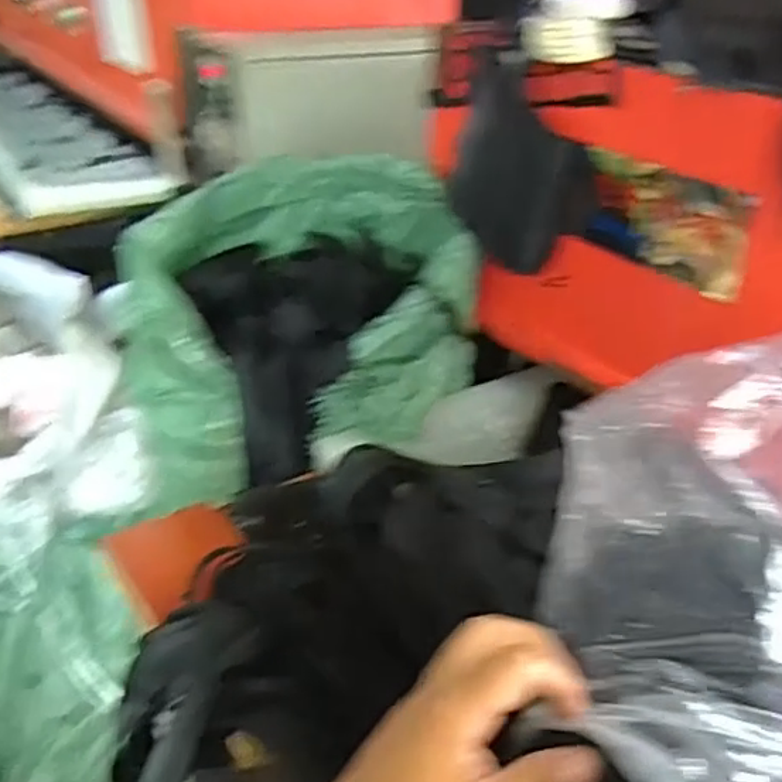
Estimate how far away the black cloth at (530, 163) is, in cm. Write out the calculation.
Opposite edges: (472, 83), (588, 220)
True size: about 21.0 cm
Size in the image = sqrt((588 - 472)^2 + (220 - 83)^2) = 180 px
Focal length: about 790 px
Distance from the camera = focal length * true size / size in the image = 790 * 21.0 / 180 = 92.2 cm
